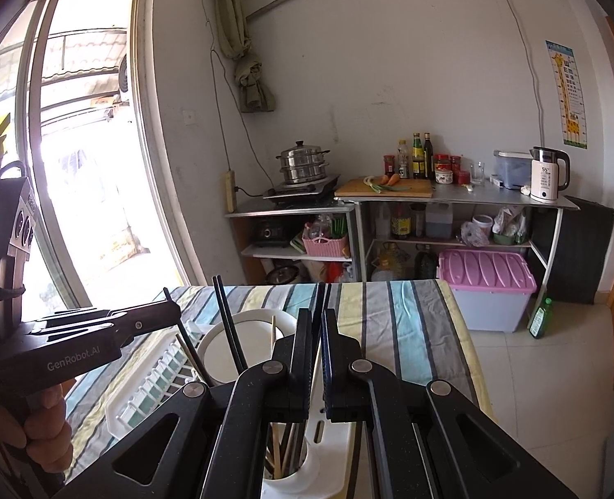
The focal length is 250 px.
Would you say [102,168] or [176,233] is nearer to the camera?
[176,233]

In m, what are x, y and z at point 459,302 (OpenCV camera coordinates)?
(0.675, 0.233, 0.955)

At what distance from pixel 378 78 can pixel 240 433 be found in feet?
4.694

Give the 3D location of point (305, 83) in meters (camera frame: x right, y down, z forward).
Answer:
(-0.012, -0.917, 1.177)

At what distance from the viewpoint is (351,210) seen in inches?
40.62

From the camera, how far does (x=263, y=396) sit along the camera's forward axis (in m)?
0.066

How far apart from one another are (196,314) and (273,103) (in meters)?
1.280

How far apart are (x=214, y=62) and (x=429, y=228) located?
4.801 feet

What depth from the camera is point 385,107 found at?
1.120 m

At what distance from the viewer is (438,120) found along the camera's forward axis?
1.060m

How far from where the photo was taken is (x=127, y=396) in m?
0.265

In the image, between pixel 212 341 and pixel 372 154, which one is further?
pixel 372 154

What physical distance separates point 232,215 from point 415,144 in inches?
39.55

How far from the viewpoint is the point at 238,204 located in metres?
1.316

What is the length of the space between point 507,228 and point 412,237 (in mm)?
531

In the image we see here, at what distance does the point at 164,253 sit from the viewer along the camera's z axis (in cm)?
117.4

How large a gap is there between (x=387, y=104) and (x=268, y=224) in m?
0.911

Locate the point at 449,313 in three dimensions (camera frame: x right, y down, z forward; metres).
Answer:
(0.234, 0.104, 0.357)

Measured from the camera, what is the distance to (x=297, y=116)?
128.0 centimetres

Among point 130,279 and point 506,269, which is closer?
point 506,269

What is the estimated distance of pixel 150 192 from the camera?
1002 mm

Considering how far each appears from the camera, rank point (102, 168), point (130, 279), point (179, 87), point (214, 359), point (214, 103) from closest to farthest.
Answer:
point (214, 359) → point (179, 87) → point (214, 103) → point (102, 168) → point (130, 279)

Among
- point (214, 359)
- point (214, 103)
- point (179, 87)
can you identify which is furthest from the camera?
point (214, 103)
